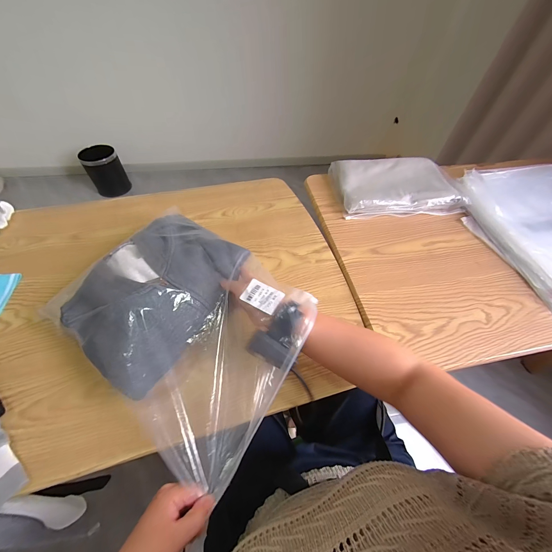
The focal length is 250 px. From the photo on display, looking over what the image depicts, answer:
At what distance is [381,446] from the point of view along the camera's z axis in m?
0.48

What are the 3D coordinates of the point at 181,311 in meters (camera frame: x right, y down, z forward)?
(-0.146, 0.055, 0.383)

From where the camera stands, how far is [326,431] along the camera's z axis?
21.84 inches

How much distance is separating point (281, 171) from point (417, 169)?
189.8cm

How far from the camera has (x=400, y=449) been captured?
52.1 cm

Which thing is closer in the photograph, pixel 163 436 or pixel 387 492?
pixel 387 492

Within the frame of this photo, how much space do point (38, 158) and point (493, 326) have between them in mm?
2833

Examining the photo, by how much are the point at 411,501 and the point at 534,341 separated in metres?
0.46

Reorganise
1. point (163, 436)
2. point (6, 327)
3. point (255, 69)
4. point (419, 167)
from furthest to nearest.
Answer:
1. point (255, 69)
2. point (419, 167)
3. point (6, 327)
4. point (163, 436)

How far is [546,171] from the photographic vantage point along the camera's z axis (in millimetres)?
698

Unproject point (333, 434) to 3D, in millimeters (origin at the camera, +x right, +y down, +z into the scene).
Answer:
(128, 349, 545)

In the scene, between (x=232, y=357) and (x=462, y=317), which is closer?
(x=232, y=357)

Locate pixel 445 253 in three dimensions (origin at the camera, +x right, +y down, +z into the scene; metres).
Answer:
(0.403, -0.054, 0.590)

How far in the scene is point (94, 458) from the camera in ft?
1.13

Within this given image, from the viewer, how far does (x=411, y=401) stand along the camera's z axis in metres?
0.29

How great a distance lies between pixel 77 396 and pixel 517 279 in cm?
88.8

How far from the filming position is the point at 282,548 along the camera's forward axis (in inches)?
8.24

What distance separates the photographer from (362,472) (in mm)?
257

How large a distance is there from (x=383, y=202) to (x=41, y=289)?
2.554 ft

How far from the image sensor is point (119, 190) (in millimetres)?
1824

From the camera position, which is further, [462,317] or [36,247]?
[36,247]

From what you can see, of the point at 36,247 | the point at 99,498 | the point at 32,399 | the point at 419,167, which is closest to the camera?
the point at 32,399

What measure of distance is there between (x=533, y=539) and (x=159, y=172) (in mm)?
2499
